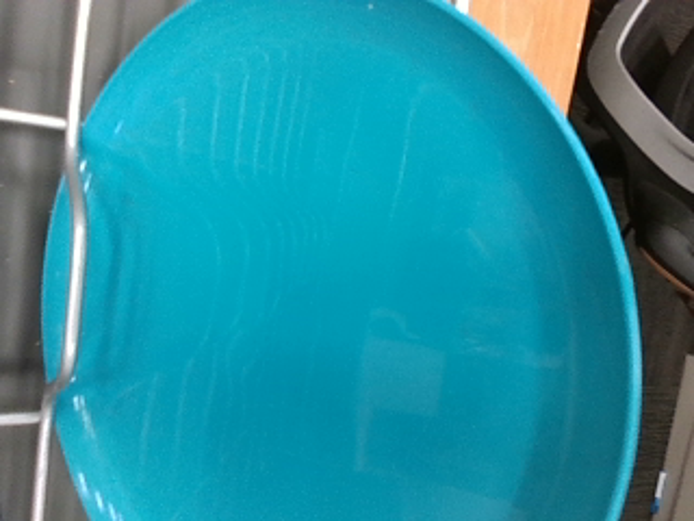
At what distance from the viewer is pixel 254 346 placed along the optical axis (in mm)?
178

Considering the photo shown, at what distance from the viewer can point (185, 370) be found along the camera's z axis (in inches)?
7.53

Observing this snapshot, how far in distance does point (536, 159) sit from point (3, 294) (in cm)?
17.2

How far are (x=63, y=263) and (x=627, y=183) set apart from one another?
772mm

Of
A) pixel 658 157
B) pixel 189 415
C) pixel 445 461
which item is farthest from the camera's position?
pixel 658 157

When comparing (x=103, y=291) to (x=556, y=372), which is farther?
(x=103, y=291)

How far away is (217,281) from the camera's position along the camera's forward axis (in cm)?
18.4

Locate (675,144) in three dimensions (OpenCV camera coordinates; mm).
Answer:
(370, -134, 779)

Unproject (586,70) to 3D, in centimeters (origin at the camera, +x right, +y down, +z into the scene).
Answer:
(30.2, -24.9, 88.3)

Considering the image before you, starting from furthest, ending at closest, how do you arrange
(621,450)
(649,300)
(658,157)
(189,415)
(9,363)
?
(649,300) → (658,157) → (9,363) → (189,415) → (621,450)

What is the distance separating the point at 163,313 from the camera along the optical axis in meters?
0.19

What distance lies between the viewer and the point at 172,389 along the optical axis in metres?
0.19

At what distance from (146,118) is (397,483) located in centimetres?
11.6

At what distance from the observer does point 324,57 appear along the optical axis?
0.495 ft

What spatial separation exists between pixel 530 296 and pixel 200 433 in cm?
10.5

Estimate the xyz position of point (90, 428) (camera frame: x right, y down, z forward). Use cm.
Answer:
(-8.2, 5.2, 20.4)

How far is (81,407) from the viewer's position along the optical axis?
0.20 meters

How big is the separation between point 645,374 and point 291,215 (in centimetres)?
172.9

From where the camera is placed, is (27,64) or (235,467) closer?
(235,467)

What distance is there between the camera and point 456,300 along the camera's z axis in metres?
0.14

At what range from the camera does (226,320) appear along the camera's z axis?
0.18 metres

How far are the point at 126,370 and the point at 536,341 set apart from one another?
0.13m

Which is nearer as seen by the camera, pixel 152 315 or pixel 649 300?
pixel 152 315
